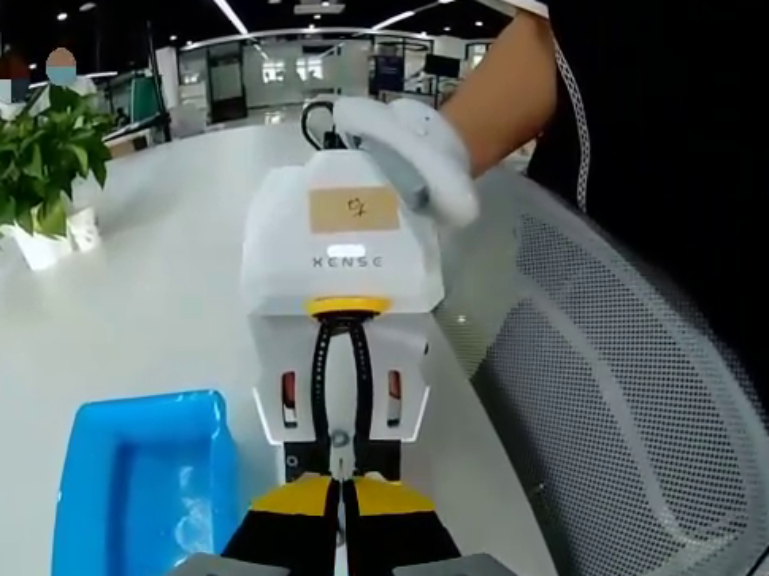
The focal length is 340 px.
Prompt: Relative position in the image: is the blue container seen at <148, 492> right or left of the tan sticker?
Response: left

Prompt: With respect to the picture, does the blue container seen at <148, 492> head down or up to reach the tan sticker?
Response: up

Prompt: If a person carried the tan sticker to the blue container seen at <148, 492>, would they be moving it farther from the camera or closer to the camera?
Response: farther

